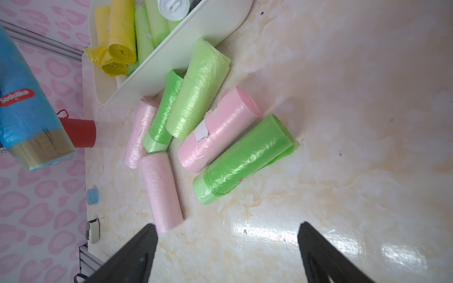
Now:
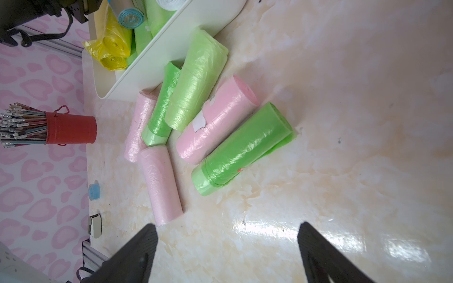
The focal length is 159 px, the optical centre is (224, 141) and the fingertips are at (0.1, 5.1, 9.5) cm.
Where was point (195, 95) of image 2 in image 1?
[197, 104]
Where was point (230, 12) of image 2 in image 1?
[233, 24]
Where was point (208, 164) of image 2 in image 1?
[210, 173]
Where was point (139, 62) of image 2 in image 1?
[141, 70]
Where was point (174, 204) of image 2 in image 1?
[175, 211]
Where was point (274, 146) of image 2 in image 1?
[276, 157]
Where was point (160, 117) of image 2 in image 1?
[161, 125]
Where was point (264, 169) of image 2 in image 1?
[266, 179]
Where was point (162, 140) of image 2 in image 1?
[163, 147]
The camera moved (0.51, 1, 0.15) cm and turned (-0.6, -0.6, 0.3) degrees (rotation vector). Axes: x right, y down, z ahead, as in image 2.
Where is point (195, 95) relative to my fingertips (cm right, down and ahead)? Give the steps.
Same point in image 1: (197, 104)
Lens distortion: small
Corrected for the turn = (197, 104) rotated by (0.6, 0.6, -0.3) degrees = (198, 102)
Shift in y = 102 - 95 = 7 px, too small to triangulate
Depth by eye: about 23.4 cm
Right of the camera: about -4.3 cm
Down from the camera: about -6.4 cm
Offset = (right, down, depth) - fingertips = (-4.3, -6.4, 23.4) - (0.1, 5.1, 9.5) = (-4.4, -11.5, 13.9) cm
Between the fingers? no
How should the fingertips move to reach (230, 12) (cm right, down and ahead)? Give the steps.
Same point in image 1: (233, 24)
Lens distortion: small
Corrected for the turn = (233, 24) rotated by (0.6, 0.6, -0.3) degrees = (234, 21)
Shift in y = 21 - 12 = 9 px, too small to triangulate
Depth by eye: about 21.7 cm
Right of the camera: about 0.9 cm
Down from the camera: about -16.5 cm
Offset = (right, down, depth) - fingertips = (0.9, -16.5, 21.7) - (0.1, 5.1, 9.5) = (0.8, -21.6, 12.2) cm
Between the fingers? no
